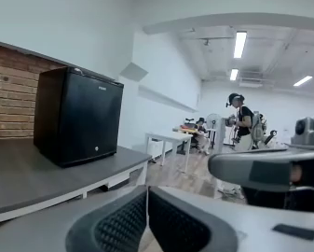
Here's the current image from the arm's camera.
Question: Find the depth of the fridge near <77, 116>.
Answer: ~0.64 m

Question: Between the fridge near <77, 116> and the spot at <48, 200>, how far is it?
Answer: ~0.40 m

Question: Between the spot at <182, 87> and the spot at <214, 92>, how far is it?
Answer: ~2.45 m

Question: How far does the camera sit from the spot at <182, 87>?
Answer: ~4.06 m

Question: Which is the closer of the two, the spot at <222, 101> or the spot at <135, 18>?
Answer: the spot at <135, 18>

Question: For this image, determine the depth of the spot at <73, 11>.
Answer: ~0.94 m

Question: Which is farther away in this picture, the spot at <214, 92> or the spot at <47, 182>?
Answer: the spot at <214, 92>

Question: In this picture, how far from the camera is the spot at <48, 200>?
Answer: ~0.40 m

